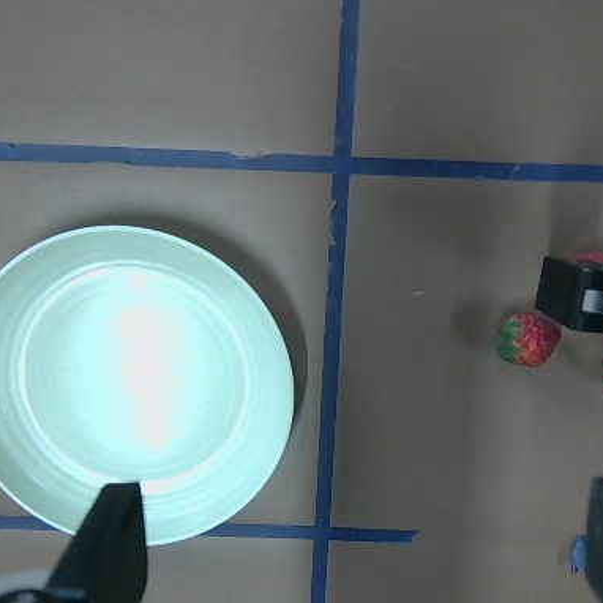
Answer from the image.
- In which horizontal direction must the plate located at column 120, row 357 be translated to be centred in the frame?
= right
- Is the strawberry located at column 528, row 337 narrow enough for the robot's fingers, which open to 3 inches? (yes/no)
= yes
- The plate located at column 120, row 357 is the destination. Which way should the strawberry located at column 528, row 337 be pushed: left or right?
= left
